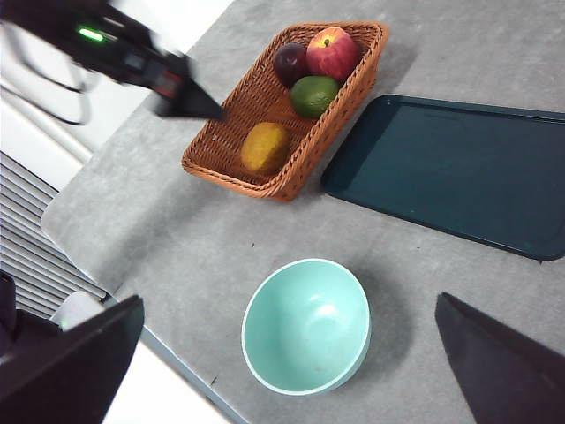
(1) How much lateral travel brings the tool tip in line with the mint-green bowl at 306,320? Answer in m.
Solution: 0.017 m right, approximately.
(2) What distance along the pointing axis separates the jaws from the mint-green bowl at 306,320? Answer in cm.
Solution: 22.7 cm forward.
